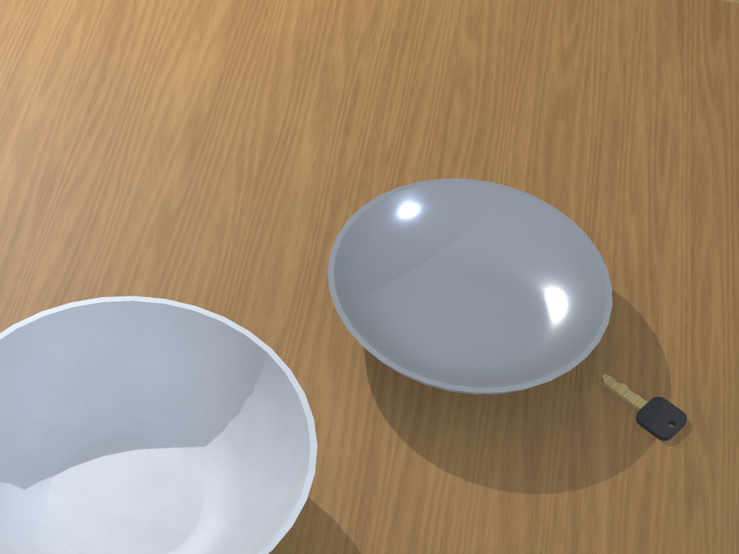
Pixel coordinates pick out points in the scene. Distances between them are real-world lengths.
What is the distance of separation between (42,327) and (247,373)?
0.096 meters

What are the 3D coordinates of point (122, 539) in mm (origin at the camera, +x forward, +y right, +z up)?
(767, -109, -116)

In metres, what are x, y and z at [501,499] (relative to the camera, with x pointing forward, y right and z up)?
(0.805, 0.061, -0.103)

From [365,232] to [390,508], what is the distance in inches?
6.10

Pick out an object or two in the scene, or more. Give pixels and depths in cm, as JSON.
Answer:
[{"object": "bowl", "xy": [470, 286], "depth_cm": 88.6}]

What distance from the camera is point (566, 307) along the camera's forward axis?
0.873 m

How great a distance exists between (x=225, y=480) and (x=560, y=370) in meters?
0.166

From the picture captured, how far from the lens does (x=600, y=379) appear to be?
0.858 meters

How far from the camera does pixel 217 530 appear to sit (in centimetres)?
77.3

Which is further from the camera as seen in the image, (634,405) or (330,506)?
(634,405)

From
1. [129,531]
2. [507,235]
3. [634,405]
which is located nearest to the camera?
[129,531]

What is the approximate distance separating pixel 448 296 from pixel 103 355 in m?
0.181

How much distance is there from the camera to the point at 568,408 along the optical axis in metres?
0.844

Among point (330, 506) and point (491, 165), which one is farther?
point (491, 165)

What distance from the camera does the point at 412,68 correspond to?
1.001m

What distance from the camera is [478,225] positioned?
2.963 ft

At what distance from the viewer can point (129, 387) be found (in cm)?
81.2

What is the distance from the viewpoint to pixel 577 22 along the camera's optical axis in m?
1.042
